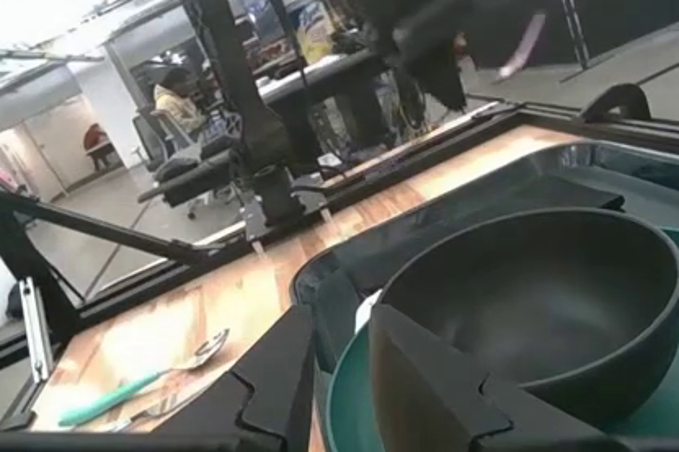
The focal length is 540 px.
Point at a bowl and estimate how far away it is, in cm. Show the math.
Position in the image: (532, 304)
Opposite edges: (452, 235), (673, 353)
Apparent size = sqrt((673 - 452)^2 + (353 - 235)^2) = 251 px
Real size: about 13.8 cm
Depth = focal length * real size / apparent size = 540 * 13.8 / 251 = 29.7 cm
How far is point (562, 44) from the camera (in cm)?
366.2
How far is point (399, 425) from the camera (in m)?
0.087
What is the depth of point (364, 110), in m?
1.548
